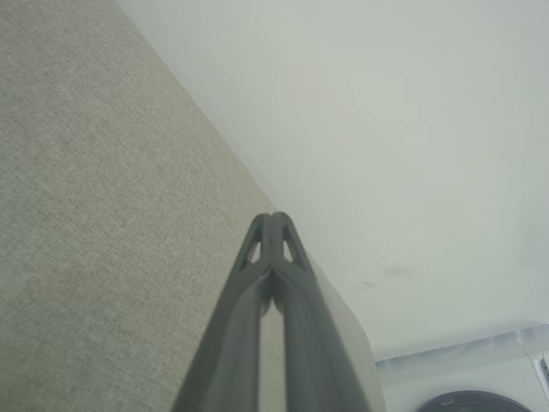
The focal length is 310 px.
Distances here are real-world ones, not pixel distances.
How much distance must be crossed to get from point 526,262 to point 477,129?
494mm

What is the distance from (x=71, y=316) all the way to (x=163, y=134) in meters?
0.175

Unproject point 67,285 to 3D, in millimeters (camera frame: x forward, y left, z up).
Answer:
(159, 107, -41)

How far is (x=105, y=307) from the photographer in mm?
173

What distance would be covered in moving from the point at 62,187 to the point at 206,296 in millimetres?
127

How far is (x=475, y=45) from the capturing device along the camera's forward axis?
1.649 ft

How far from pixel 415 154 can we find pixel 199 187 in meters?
0.516

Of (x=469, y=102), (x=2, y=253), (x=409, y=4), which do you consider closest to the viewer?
(x=2, y=253)

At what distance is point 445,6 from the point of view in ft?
1.547

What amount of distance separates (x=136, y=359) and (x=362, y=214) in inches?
25.35

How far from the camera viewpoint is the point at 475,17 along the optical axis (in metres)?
0.477

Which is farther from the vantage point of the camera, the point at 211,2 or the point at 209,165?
the point at 211,2

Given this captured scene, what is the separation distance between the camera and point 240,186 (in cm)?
38.5

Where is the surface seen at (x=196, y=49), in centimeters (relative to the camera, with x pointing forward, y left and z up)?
(53.4, 13.8, 27.8)

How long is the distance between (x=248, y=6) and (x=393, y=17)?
24.1cm

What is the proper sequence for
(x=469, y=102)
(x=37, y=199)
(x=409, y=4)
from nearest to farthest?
1. (x=37, y=199)
2. (x=409, y=4)
3. (x=469, y=102)

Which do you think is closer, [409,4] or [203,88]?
[409,4]

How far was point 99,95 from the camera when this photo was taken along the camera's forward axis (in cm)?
22.8

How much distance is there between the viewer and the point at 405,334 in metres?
1.075

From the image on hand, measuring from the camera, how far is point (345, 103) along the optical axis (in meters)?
0.578

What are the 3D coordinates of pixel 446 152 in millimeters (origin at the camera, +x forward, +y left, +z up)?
(633, -368, 115)

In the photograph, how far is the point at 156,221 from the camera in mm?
231
